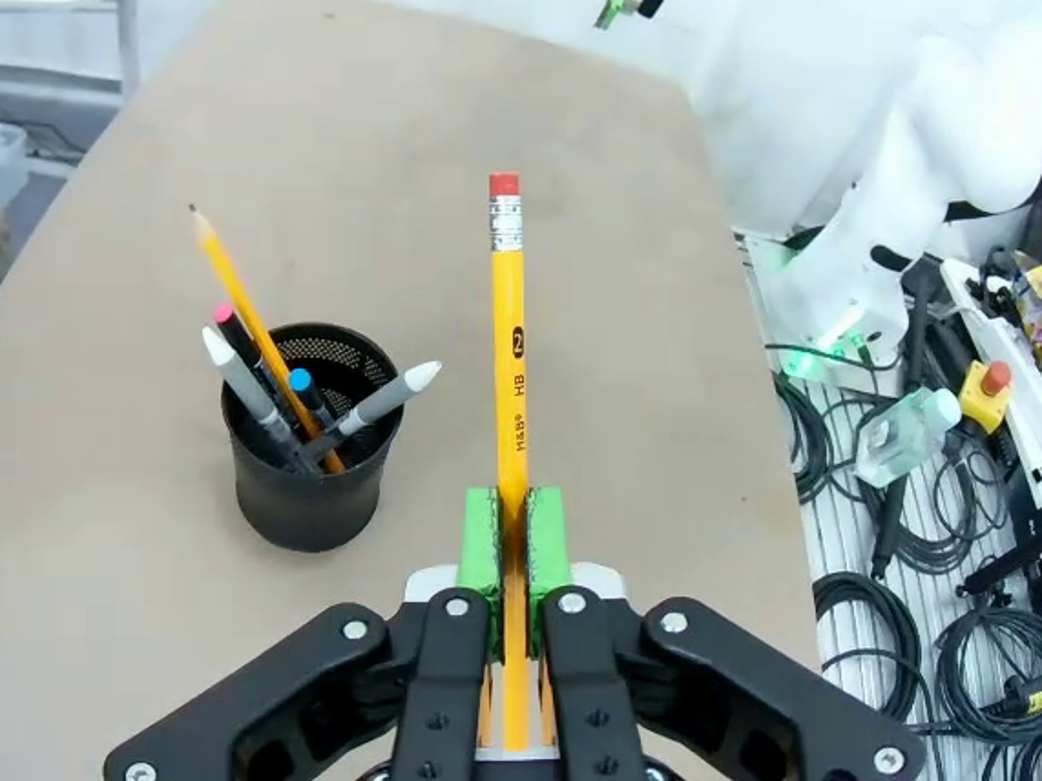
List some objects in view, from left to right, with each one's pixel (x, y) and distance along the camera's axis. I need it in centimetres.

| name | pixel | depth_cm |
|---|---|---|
| black pen | [229, 323] | 26.4 |
| gray marker | [234, 371] | 26.0 |
| black mesh pencil cup | [292, 510] | 28.9 |
| gray marker | [411, 382] | 27.6 |
| clear plastic bottle | [911, 431] | 58.1 |

